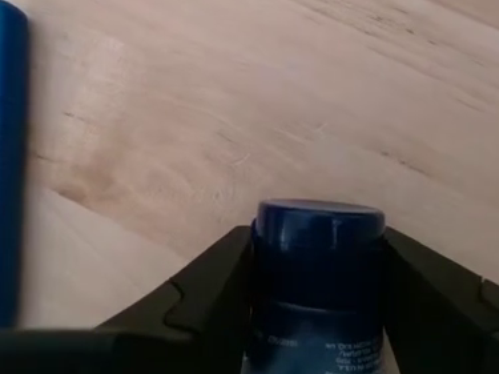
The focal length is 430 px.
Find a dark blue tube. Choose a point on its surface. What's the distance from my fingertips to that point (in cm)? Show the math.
Where the fingertips would meet: pixel (314, 249), depth ≈ 11.0 cm
Dark blue tube: pixel (314, 370), depth ≈ 8.5 cm
Forward = object depth - fingertip depth = 8.5 - 11.0 = -2.5 cm
Right of the fingertips ≈ -0.2 cm
Down from the fingertips ≈ 2.0 cm
Straight-line distance = sqrt(forward^2 + right^2 + down^2) = sqrt((-2.5)^2 + (-0.2)^2 + 2.0^2) = 3.2 cm
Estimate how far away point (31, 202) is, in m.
0.118
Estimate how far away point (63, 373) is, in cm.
3.5
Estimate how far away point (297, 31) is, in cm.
12.2
